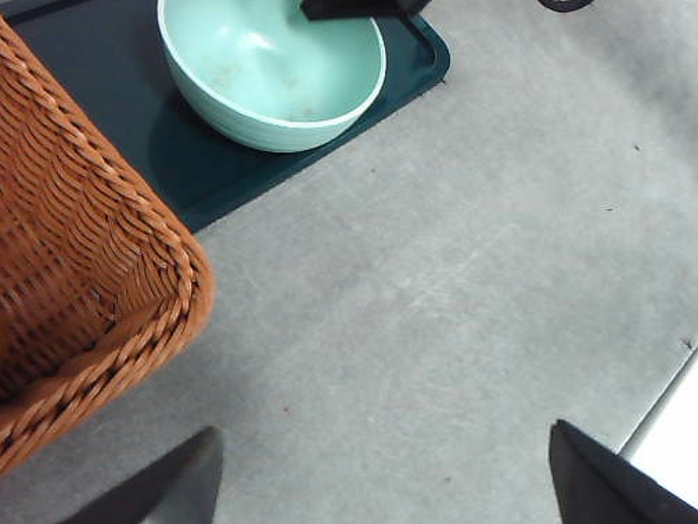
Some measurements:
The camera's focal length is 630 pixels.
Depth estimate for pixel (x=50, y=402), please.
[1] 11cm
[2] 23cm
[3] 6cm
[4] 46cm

[2]

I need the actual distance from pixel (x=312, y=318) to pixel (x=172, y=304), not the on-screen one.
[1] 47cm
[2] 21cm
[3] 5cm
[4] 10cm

[4]

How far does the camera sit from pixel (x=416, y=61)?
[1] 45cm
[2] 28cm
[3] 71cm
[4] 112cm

[1]

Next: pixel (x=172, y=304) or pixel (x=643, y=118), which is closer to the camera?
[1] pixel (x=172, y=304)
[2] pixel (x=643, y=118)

[1]

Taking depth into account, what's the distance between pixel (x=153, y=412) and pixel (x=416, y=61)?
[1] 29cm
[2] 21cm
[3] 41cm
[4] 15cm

[1]

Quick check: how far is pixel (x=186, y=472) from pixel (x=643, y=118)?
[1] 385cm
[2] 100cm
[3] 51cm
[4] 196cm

[3]

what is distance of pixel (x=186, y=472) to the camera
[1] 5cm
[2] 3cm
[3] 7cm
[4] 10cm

[4]

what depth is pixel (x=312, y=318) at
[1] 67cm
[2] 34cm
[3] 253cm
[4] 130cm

[2]

